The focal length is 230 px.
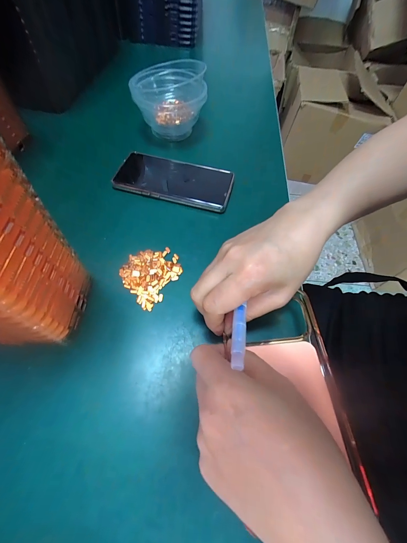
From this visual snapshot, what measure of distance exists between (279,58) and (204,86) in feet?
5.87

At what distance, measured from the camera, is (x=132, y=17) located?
53.3 centimetres

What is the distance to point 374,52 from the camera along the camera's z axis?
177.9 centimetres

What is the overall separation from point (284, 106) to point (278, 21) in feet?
1.56

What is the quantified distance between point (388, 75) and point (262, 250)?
234.0 centimetres

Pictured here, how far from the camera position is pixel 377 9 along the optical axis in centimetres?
167.3

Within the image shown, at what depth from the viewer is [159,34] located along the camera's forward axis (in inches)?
21.52

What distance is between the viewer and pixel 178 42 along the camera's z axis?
569mm

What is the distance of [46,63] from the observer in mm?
361

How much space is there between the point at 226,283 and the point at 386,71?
2.42 metres

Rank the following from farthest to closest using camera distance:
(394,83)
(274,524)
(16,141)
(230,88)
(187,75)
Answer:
(394,83), (230,88), (187,75), (16,141), (274,524)

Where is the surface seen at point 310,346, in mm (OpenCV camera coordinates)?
(92, 64, 201)

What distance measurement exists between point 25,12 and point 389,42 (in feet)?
8.40

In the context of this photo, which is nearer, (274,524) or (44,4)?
(274,524)

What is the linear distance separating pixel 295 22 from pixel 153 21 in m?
1.84

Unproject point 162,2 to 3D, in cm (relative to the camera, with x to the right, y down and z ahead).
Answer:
(-8.9, -57.9, 50.3)

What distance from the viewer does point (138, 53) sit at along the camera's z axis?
57.2cm

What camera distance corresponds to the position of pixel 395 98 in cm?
142.4

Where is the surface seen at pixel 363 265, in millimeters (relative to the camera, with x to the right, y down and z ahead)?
(852, -34, 1249)

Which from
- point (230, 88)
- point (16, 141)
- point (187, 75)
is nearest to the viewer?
point (16, 141)

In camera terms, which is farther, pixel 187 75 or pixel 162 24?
pixel 162 24

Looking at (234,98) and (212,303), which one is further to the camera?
(234,98)

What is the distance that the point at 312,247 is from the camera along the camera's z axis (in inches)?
7.60
